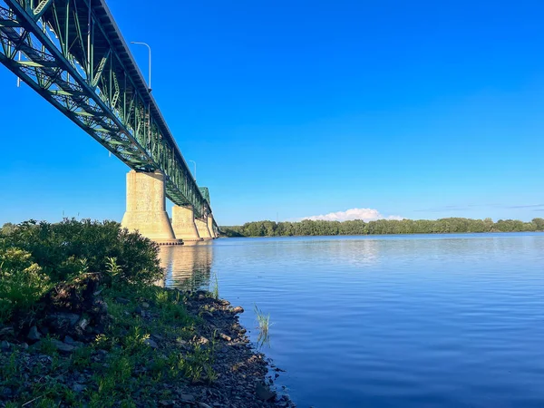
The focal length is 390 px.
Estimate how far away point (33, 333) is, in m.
7.334
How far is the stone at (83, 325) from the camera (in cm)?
810.2
